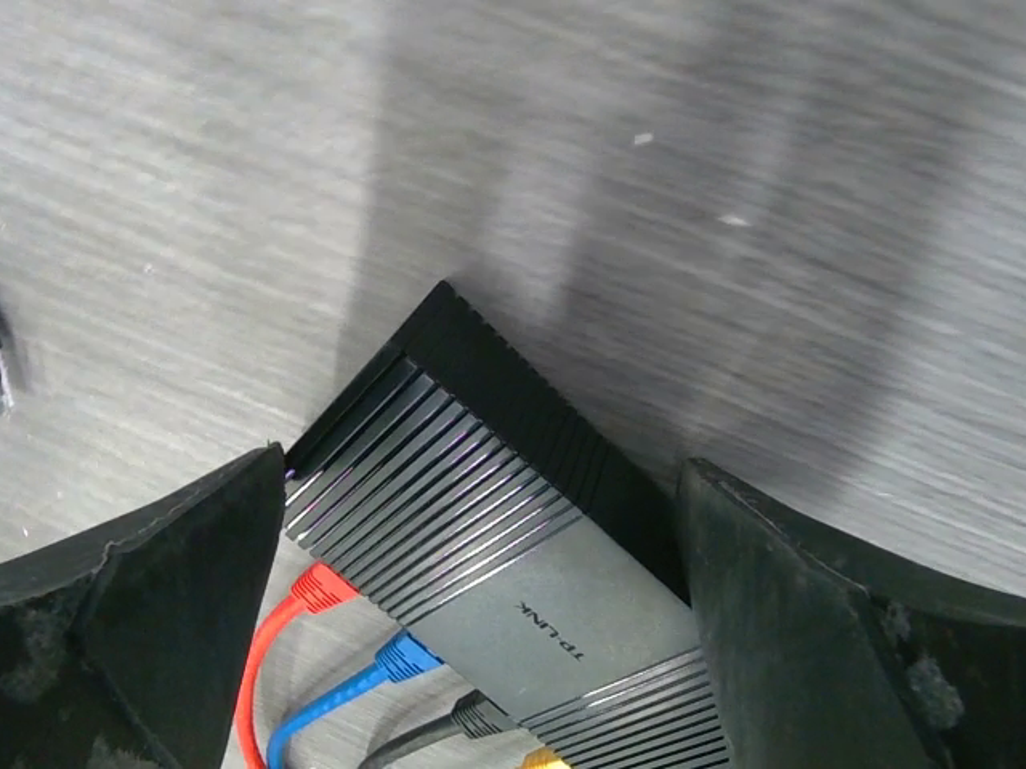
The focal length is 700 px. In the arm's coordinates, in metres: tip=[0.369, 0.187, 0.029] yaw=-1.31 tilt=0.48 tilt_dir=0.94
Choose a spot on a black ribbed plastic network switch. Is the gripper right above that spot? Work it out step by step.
Black ribbed plastic network switch: at (470, 503)
Going straight down, the gripper lands at: (477, 465)
Gap right in the image ≈ 0.001 m
Gap up in the image ≈ -0.002 m
Image right, in the arm's axes = (cos(yaw), sin(yaw)) = (cos(-1.31), sin(-1.31)) = (0.258, -0.966)
Image up, in the arm's axes = (-sin(yaw), cos(yaw)) = (0.966, 0.258)
Move = gap right * image right + gap up * image up = 0.001 * (0.258, -0.966) + (-0.002) * (0.966, 0.258) = (-0.002, -0.001) m
Goal = tip + move = (0.369, 0.187) + (-0.002, -0.001) = (0.367, 0.186) m
Distance to move = sqrt((-0.002)^2 + (-0.001)^2) = 0.002 m
Lined up (within 0.02 m)? 0.002 < 0.02, so yes
